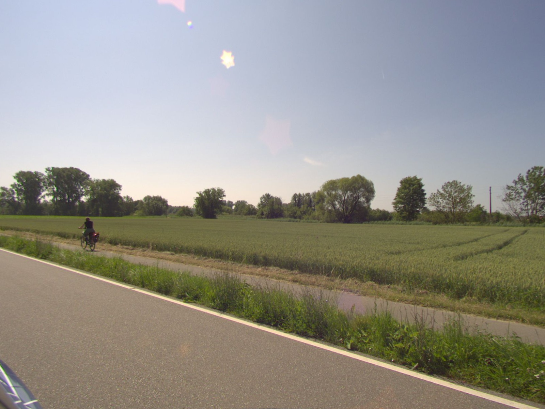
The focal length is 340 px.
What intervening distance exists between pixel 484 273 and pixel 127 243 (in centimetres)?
1683

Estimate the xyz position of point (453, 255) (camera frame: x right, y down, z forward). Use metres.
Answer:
(7.02, 1.93, 13.17)

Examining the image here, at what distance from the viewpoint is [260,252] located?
12912mm

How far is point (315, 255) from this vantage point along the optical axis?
38.5 feet

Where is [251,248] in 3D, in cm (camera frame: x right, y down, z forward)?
(-87, 178, 1412)

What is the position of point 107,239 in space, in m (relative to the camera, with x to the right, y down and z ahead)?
(-10.04, 2.06, 20.68)

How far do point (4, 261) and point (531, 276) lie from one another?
15.1 meters

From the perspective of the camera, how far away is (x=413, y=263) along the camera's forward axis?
9778 mm

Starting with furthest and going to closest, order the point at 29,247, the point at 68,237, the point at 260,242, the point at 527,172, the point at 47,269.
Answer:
the point at 527,172 > the point at 68,237 > the point at 260,242 > the point at 29,247 > the point at 47,269

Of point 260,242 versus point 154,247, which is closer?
point 154,247

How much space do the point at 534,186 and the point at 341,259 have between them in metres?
85.8

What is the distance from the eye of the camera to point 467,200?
79819mm

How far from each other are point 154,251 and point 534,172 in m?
89.4

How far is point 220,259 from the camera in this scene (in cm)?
1341

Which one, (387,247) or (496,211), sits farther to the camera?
(496,211)

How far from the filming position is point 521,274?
8.12 meters

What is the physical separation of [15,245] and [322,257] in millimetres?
12908

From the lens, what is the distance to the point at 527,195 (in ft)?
243

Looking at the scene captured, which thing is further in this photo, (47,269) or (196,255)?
(196,255)

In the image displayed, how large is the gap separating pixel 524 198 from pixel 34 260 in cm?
9429

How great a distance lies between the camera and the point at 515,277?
7689 mm

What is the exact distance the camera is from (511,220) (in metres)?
79.2

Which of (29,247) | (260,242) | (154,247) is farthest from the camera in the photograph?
(260,242)
